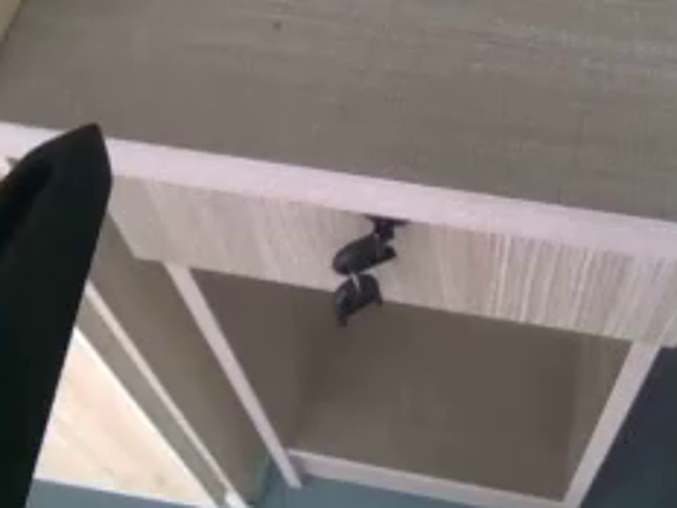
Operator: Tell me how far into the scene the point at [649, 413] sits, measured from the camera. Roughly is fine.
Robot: roughly 1.06 meters
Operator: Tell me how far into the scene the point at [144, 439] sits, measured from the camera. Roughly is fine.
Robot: roughly 0.77 meters
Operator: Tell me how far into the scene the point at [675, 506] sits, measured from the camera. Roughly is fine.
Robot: roughly 1.01 meters
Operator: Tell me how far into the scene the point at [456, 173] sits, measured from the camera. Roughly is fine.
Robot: roughly 0.38 meters
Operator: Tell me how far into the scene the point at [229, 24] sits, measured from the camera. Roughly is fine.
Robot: roughly 0.42 meters
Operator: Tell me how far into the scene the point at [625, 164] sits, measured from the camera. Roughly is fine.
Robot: roughly 0.37 meters
